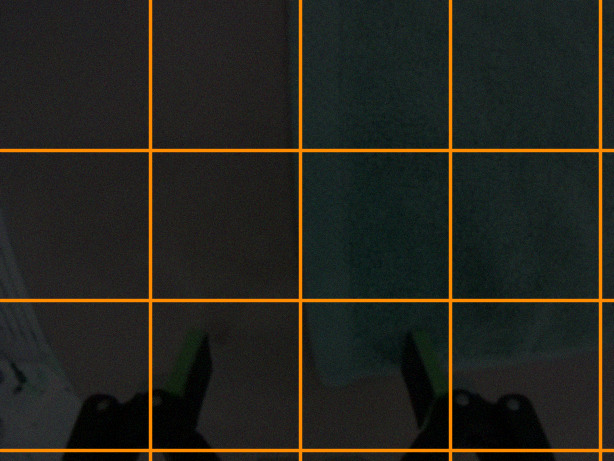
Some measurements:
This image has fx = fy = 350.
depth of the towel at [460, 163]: 11.2 centimeters
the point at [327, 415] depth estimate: 16.3 centimeters
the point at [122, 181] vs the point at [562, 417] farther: the point at [562, 417]
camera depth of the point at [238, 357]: 15.1 centimeters
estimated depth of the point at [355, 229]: 12.3 centimeters
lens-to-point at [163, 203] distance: 12.4 centimeters
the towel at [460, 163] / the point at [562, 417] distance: 19.5 centimeters
